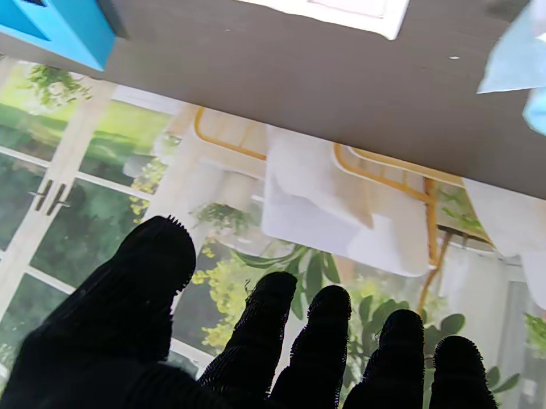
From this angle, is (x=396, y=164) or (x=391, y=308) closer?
(x=391, y=308)

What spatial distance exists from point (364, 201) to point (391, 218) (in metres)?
0.053

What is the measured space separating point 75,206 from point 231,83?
39.1cm

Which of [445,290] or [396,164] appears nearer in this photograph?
[445,290]

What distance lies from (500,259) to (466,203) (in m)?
0.104

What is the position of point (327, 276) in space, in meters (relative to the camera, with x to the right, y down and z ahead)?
(0.089, 0.115, 0.489)

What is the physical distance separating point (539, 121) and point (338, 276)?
1.095ft

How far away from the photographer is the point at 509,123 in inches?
13.09

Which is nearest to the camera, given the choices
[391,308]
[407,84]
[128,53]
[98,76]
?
[407,84]

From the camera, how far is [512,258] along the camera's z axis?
0.468 m

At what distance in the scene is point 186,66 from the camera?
19.84 inches

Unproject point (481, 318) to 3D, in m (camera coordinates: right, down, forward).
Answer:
(0.317, 0.173, 0.444)

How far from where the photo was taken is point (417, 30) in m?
0.268

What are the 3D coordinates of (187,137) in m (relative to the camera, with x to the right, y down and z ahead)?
(-0.163, -0.129, 0.621)

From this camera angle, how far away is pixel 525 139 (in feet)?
1.140

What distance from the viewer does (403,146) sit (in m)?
0.485

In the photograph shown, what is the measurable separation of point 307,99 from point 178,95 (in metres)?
0.294

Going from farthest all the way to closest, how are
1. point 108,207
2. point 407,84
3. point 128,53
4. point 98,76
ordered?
point 98,76 > point 108,207 > point 128,53 > point 407,84

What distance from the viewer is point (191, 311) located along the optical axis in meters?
0.508

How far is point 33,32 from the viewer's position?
43.3 centimetres

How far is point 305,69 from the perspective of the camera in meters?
0.388

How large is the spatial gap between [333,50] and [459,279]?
1.266 ft

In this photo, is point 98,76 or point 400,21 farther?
point 98,76
